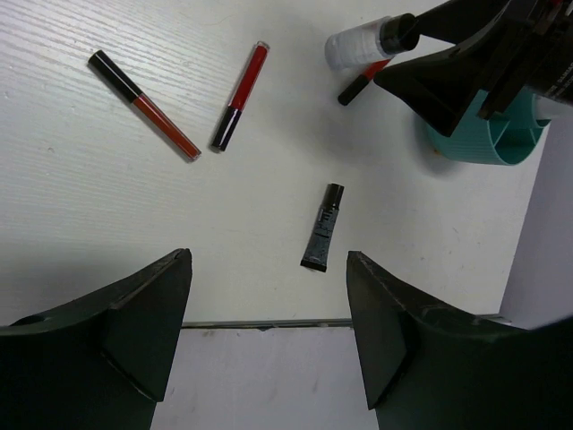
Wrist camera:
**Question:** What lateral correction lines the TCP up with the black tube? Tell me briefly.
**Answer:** 2.0 inches to the right, approximately.

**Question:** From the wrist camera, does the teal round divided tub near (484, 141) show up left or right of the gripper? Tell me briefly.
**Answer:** Going by the photo, right.

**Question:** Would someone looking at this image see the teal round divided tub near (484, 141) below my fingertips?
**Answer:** No.

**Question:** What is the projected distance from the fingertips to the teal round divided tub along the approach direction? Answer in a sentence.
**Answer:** It's 9.1 inches.

